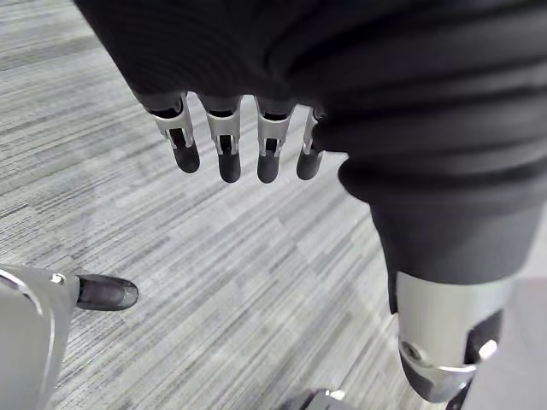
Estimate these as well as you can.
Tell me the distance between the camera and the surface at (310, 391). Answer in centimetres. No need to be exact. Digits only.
67

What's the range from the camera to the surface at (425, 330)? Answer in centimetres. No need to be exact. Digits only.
12

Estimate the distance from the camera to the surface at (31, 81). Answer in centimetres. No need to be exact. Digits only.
53

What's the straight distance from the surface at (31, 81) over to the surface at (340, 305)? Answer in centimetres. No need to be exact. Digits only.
91

